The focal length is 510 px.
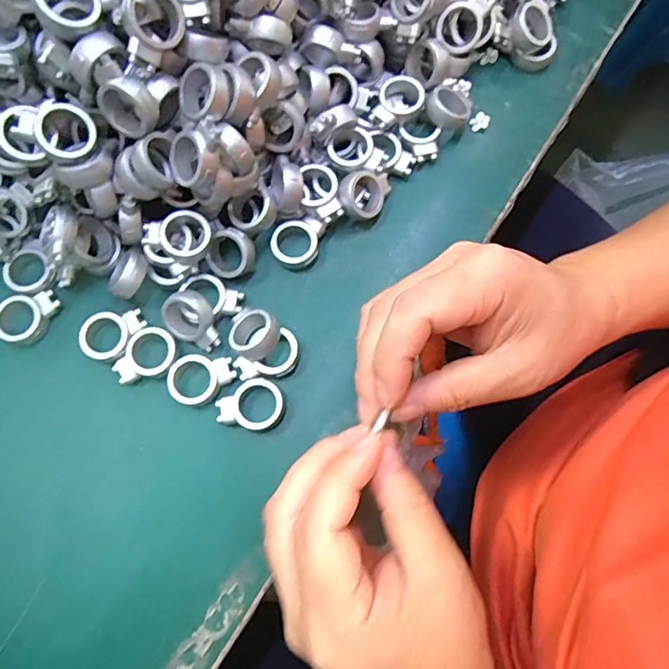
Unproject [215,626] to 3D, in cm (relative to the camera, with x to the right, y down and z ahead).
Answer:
(-5.7, 13.9, 24.2)

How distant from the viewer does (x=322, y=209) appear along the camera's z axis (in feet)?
0.91

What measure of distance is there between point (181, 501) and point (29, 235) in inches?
6.71

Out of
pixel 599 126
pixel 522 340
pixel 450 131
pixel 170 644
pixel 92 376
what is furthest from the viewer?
pixel 599 126

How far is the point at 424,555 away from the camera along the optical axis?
0.19 m

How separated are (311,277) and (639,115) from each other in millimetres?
1100

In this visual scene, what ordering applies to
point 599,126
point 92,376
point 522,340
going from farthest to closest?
point 599,126 → point 92,376 → point 522,340

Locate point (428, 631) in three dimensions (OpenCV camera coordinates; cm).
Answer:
(3.3, 10.5, 18.0)

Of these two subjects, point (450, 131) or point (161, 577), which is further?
point (450, 131)

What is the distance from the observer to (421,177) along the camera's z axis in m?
0.30

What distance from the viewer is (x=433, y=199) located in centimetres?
29.6

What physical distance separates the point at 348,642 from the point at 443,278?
133mm

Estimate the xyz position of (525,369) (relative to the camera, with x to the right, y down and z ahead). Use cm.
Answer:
(7.9, 1.5, 21.0)

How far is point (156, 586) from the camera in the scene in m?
0.25

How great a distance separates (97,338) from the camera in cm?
27.2

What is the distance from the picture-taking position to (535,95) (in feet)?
1.03

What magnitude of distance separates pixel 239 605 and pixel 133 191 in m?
0.21

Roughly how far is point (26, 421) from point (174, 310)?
0.10 m

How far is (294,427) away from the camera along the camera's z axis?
0.27 m

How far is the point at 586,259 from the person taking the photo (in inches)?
9.75

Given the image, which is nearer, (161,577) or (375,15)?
(161,577)

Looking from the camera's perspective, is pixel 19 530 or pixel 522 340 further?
pixel 19 530

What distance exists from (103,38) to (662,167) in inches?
28.03
